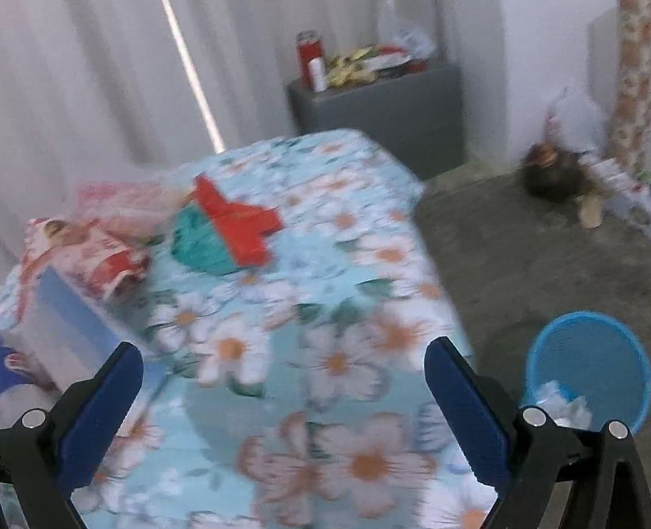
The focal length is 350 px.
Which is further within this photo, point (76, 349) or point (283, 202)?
point (283, 202)

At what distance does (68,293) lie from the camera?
0.691 ft

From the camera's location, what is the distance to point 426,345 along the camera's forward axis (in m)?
0.24

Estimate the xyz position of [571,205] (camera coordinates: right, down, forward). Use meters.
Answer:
(0.878, -0.190, 1.000)

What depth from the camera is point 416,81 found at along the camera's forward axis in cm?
97.6

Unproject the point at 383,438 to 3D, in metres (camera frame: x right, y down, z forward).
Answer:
(0.038, 0.106, 0.195)

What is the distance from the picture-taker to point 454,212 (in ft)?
3.60

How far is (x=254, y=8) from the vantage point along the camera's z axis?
862 mm

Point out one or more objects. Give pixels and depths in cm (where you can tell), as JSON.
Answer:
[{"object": "teal wrapper", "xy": [199, 242], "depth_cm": 28.7}, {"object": "grey cabinet", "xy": [388, 117], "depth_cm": 101.9}, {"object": "cloth", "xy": [342, 361], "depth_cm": 24.0}, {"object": "blue bin", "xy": [589, 373]}]

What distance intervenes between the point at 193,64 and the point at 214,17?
0.562 ft

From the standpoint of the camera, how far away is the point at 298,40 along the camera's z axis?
38.33 inches

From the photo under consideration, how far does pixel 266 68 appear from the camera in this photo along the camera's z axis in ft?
3.34

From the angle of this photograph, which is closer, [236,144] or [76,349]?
[76,349]

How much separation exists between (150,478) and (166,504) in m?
0.02

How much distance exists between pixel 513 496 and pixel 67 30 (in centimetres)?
134.6

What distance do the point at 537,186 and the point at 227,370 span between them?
1185 millimetres

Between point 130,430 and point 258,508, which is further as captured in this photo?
point 130,430

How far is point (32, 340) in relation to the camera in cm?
20.3
